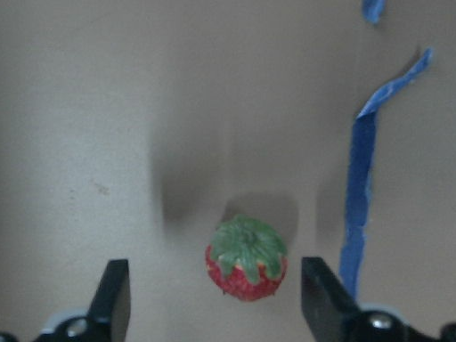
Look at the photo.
1. Tool frame: the strawberry located at (246, 253)'s up/down offset from the tool axis (inches)? Positive means down.
-0.3
2. The strawberry located at (246, 253) sideways from the fingers: how far (inches)? Count right as positive.
0.5
